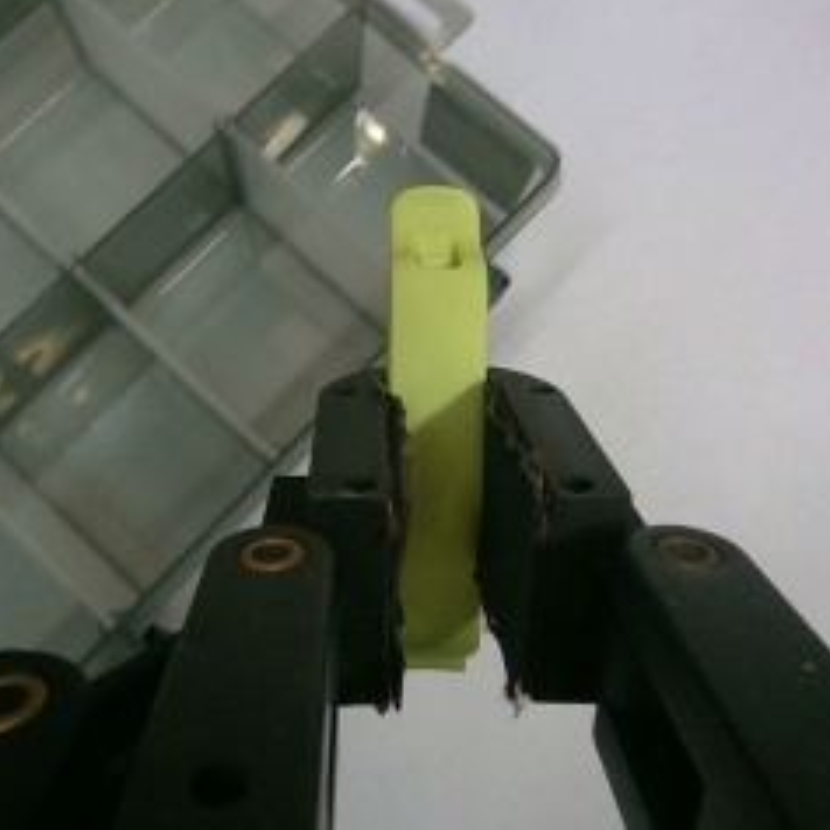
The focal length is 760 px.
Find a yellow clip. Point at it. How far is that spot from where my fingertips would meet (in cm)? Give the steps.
Where the fingertips would meet: at (429, 460), depth ≈ 11.4 cm
Yellow clip: at (439, 267), depth ≈ 8.8 cm
Forward = object depth − fingertip depth = 8.8 − 11.4 = -2.6 cm
Right of the fingertips ≈ -0.1 cm
Down from the fingertips ≈ -2.4 cm
Distance = √(forward² + right² + down²) = √((-2.6)² + (-0.1)² + (-2.4)²) = 3.5 cm
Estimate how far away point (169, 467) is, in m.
0.20
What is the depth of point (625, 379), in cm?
21.3
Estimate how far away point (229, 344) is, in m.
0.21
